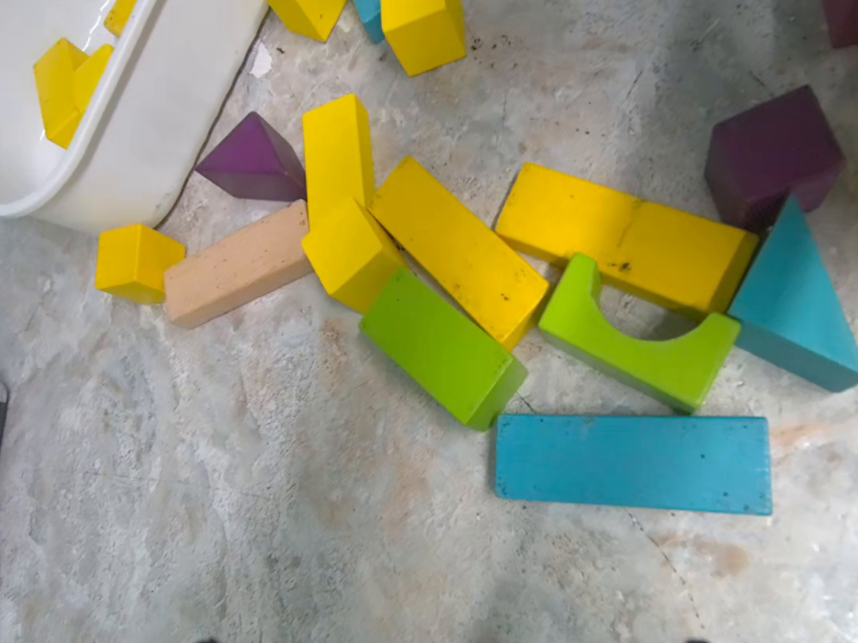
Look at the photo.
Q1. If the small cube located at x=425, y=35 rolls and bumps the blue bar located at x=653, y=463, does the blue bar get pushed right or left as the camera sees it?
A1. right

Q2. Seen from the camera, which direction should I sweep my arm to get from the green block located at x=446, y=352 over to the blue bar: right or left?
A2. right

